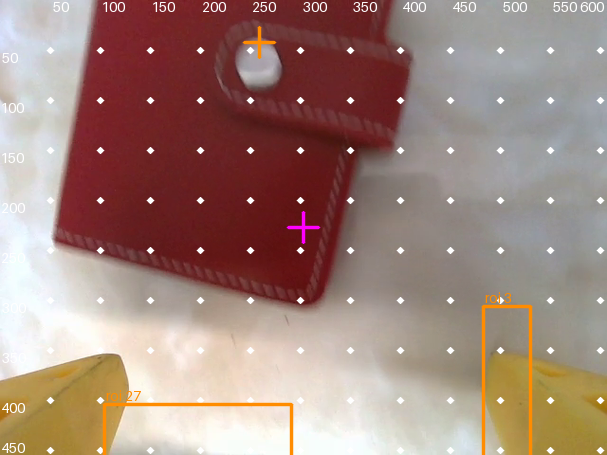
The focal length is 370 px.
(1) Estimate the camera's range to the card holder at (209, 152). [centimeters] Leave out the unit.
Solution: 9.1
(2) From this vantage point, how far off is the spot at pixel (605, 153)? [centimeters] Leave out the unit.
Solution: 8.8
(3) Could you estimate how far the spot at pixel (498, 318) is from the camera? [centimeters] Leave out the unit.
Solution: 9.4
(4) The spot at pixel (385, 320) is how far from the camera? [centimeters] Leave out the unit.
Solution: 10.0
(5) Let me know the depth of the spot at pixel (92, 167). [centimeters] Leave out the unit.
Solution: 9.7
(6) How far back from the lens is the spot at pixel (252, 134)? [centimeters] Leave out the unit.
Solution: 8.9
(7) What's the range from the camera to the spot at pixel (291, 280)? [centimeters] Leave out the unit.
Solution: 9.2
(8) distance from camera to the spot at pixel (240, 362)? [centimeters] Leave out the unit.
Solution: 10.8
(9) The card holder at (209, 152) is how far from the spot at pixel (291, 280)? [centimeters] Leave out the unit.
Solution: 3.7
